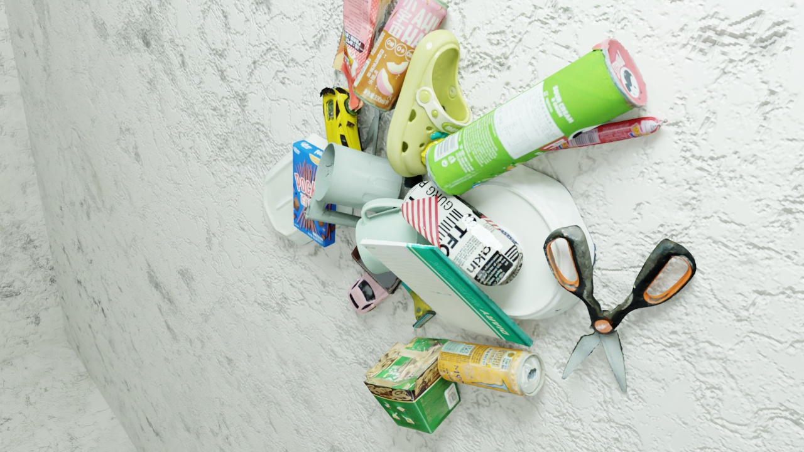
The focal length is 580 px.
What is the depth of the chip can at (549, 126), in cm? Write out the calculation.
Opposite edges: (431, 180), (636, 65)
Real size parallel to the image plane ≈ 25.0 cm
Size in pixels = sqrt((636 - 431)^2 + (180 - 65)^2) = 235 px
Depth = focal length * real size / size in pixels = 580 * 25.0 / 235 = 61.7 cm
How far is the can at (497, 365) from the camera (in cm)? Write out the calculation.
Opposite edges: (438, 357), (544, 376)
Real size parallel to the image plane ≈ 14.7 cm
Size in pixels = sqrt((544 - 438)^2 + (376 - 357)^2) = 108 px
Depth = focal length * real size / size in pixels = 580 * 14.7 / 108 = 78.9 cm
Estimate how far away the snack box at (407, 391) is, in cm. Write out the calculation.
Opposite edges: (423, 337), (423, 432)
Real size parallel to the image plane ≈ 14.5 cm
Size in pixels = 432 - 337 = 95 px
Depth = focal length * real size / size in pixels = 580 * 14.5 / 95 = 88.5 cm
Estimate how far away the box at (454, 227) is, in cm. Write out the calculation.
Opposite edges: (409, 189), (514, 277)
Real size parallel to the image plane ≈ 16.6 cm
Size in pixels = sqrt((514 - 409)^2 + (277 - 189)^2) = 137 px
Depth = focal length * real size / size in pixels = 580 * 16.6 / 137 = 70.3 cm
